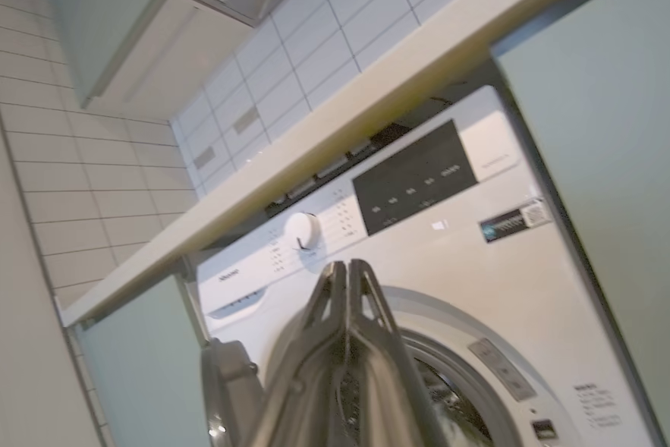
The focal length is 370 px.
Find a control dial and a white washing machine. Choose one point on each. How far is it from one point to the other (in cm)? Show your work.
Control dial: pixel (303, 222), depth ≈ 56.4 cm
White washing machine: pixel (435, 211), depth ≈ 43.6 cm
Offset across the image ≈ 17.1 cm
Depth offset = 56.4 - 43.6 = 12.8 cm
Straight-line distance = sqrt(offset across the image^2 + depth offset^2) = sqrt(17.1^2 + 12.8^2) = 21.4 cm
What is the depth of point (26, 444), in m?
0.821
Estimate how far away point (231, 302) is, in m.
0.681
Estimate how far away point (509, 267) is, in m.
0.381
